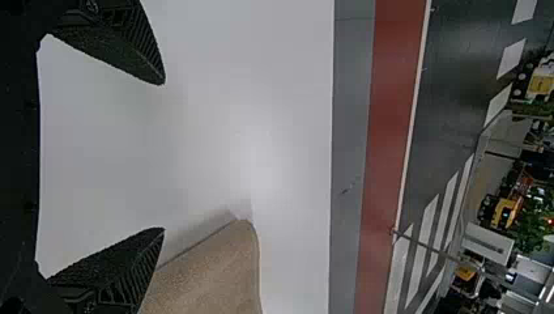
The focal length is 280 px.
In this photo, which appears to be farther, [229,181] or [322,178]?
[322,178]

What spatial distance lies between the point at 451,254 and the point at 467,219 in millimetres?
1006

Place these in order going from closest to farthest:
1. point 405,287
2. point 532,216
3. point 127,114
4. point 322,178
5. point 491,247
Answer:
point 127,114
point 322,178
point 405,287
point 491,247
point 532,216

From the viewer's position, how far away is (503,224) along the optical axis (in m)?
7.566

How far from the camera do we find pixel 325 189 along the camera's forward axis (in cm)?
51.0

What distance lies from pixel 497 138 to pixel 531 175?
4189 mm

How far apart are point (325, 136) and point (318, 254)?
0.246 metres

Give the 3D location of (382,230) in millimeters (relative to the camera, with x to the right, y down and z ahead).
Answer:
(1169, 835, 3139)

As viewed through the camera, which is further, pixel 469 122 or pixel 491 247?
pixel 491 247

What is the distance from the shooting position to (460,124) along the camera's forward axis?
433.0 cm

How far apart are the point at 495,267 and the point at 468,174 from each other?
10.808 feet

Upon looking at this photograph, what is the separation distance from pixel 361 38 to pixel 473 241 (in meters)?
6.692

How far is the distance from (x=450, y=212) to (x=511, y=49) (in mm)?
3424

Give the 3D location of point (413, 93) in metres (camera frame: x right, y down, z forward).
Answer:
(1.314, -0.600, 2.712)

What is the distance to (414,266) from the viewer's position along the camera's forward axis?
4.792 meters

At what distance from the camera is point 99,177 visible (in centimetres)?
24.9

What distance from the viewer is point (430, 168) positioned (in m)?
3.808

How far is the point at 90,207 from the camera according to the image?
25.1cm

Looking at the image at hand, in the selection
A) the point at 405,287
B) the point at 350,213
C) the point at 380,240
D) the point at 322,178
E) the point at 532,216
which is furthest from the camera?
the point at 532,216

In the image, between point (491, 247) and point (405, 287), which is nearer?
point (405, 287)

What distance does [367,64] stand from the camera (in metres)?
2.000

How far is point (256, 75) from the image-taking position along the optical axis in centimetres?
33.4

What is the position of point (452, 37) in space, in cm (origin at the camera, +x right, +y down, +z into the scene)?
(191.9, -129.5, 306.1)
